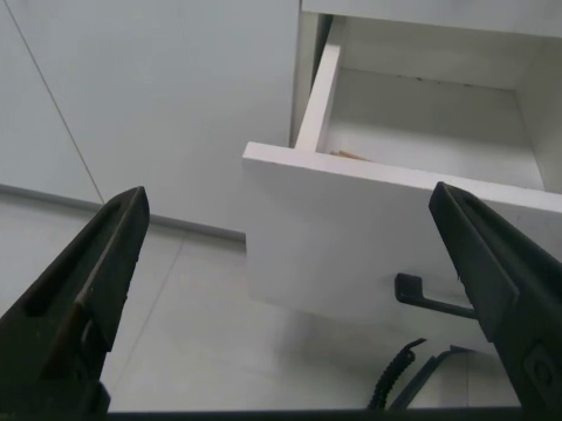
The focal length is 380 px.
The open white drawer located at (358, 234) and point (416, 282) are 0.072 m apart.
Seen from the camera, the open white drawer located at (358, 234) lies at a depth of 0.312 m.
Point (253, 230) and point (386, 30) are 0.467 m apart.
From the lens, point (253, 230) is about 0.335 m away.
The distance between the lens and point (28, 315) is 0.077 m.
